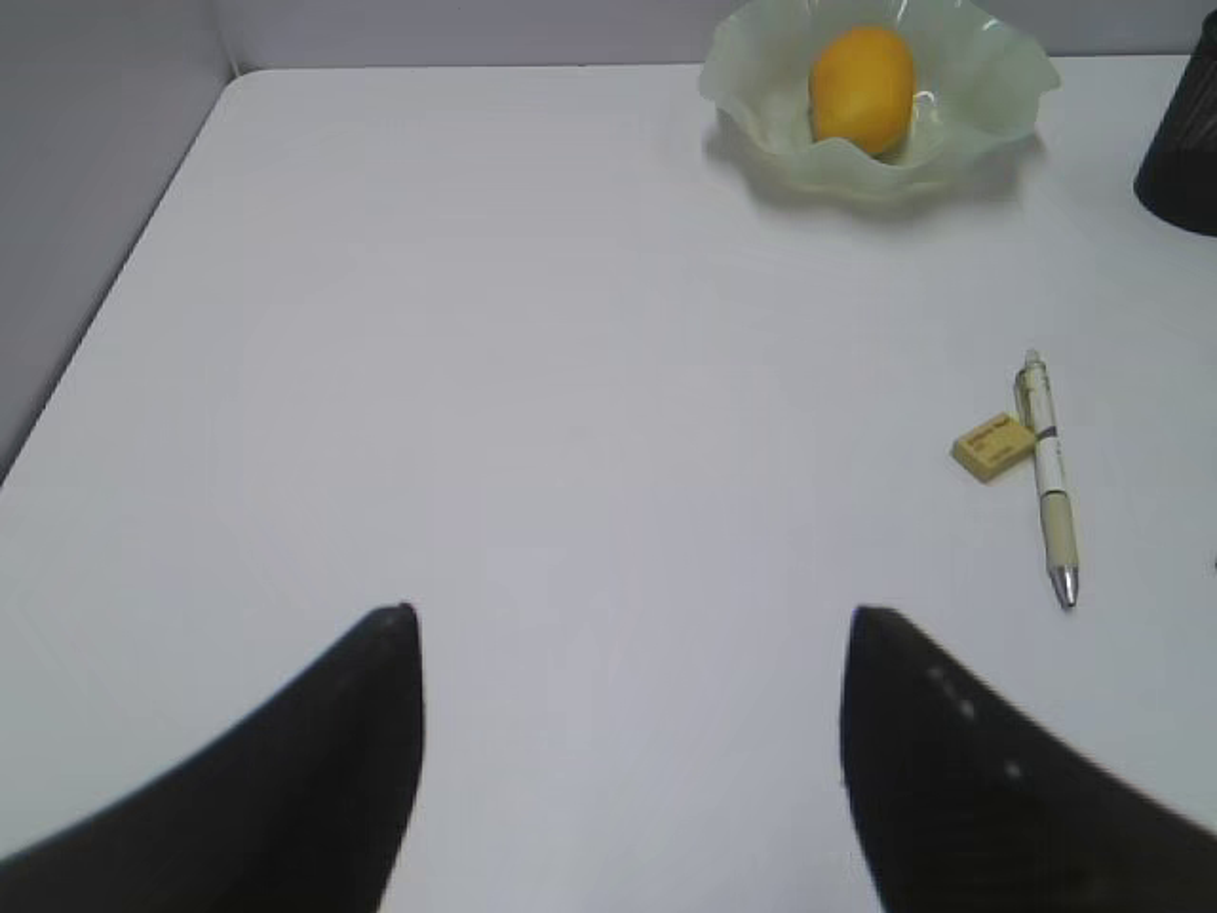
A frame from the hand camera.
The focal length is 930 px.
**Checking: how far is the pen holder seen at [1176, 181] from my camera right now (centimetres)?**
The depth is 53.4 cm.

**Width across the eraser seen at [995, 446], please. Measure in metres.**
Just about 0.023 m.

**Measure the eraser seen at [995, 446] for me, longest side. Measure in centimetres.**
It's about 3.3 cm long.

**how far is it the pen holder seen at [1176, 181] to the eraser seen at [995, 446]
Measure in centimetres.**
The distance is about 23.1 cm.

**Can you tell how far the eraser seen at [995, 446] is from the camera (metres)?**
Maybe 0.429 m.

